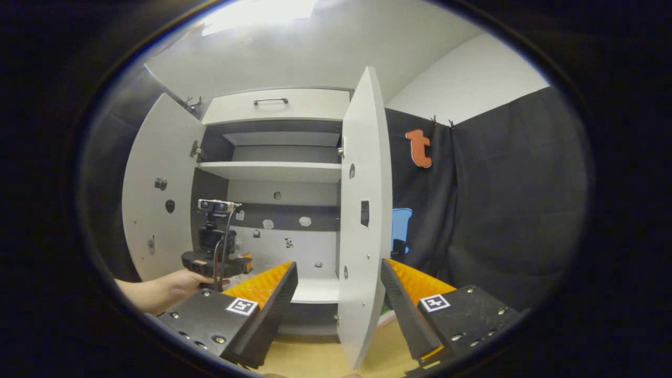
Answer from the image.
how far away is the handle seen at x=270, y=101 from the camera in this shot
[millimetres]
Don't guess: give "null" if it isn't shown.
Answer:
443 mm
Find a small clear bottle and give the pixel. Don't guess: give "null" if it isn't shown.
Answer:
null
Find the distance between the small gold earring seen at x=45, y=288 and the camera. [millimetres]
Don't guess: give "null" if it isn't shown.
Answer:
null
